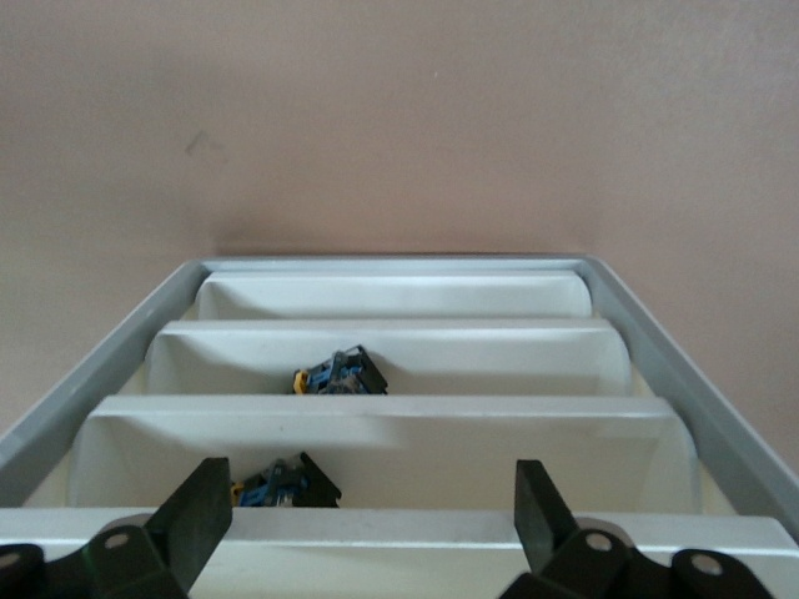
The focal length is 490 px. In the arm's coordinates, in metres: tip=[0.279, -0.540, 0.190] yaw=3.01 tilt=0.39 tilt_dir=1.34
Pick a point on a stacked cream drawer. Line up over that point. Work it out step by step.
Stacked cream drawer: pixel (386, 525)
Where the gripper would land: (373, 487)
Gap right in the image ≈ 0.005 m
Gap up in the image ≈ -0.003 m
Image right, in the arm's axes = (cos(yaw), sin(yaw)) = (cos(3.01), sin(3.01)) = (-0.991, 0.131)
Image up, in the arm's axes = (-sin(yaw), cos(yaw)) = (-0.131, -0.991)
Move = gap right · image right + gap up · image up = 0.005 · (-0.991, 0.131) + (-0.003) · (-0.131, -0.991) = (-0.005, 0.004) m
New position = tip + move = (0.279, -0.540) + (-0.005, 0.004) = (0.274, -0.536) m
Distance to move = √((-0.005)² + 0.004²) = 0.006 m
Already lined up (within 0.02 m)? 0.006 < 0.02, so yes
